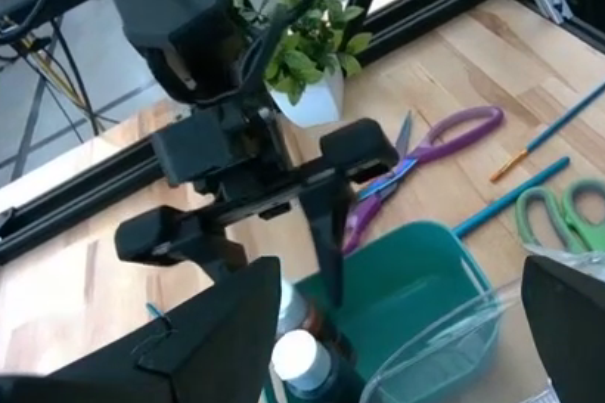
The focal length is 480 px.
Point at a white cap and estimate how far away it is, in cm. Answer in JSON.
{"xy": [301, 362], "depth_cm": 25.3}
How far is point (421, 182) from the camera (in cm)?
44.1
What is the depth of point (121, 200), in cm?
58.7
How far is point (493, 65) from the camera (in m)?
0.509
